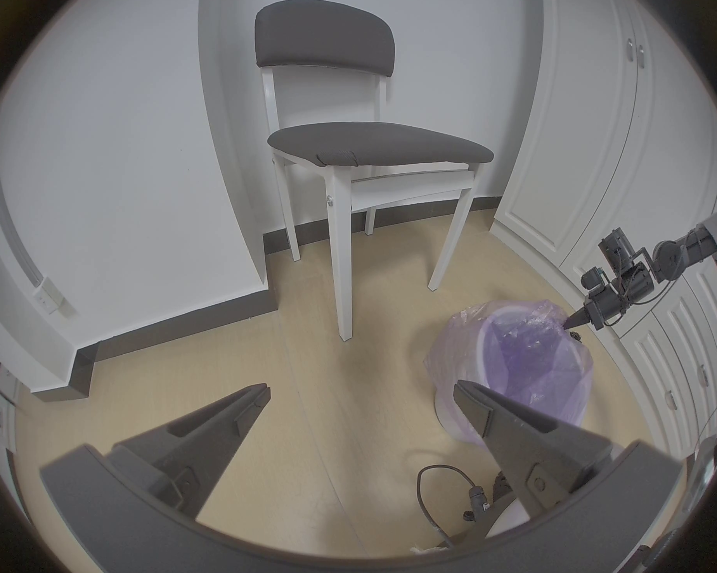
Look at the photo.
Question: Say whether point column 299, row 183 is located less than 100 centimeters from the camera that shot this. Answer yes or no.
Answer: Yes.

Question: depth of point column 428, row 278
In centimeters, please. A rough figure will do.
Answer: I'd say 68 centimeters.

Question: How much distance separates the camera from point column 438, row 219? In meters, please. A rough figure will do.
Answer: I'd estimate 0.97 meters.

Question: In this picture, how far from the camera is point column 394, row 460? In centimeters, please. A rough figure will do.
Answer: Close to 32 centimeters.

